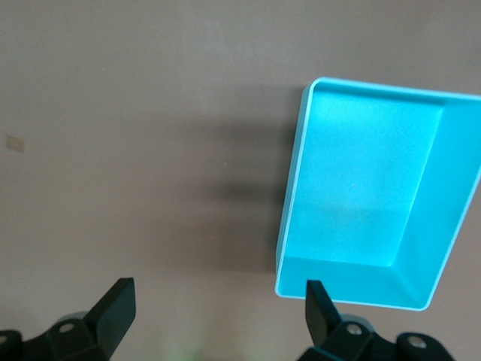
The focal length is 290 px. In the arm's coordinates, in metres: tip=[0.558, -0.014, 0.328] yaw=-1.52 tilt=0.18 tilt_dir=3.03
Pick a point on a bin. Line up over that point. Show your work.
Bin: pixel (368, 225)
Where the gripper would land: (239, 158)
Gap right in the picture ≈ 0.226 m
Gap up in the picture ≈ -0.120 m
Picture right, in the arm's axes = (cos(yaw), sin(yaw)) = (cos(-1.52), sin(-1.52)) = (0.051, -0.999)
Picture up, in the arm's axes = (-sin(yaw), cos(yaw)) = (0.999, 0.051)
Move = gap right × picture right + gap up × picture up = 0.226 × (0.051, -0.999) + (-0.120) × (0.999, 0.051) = (-0.108, -0.232) m
Target = tip + move = (0.558, -0.014) + (-0.108, -0.232) = (0.450, -0.246) m
Length of the move = √((-0.108)² + (-0.232)²) = 0.256 m
Lined up already (within 0.02 m)? 0.256 ≥ 0.02, so no
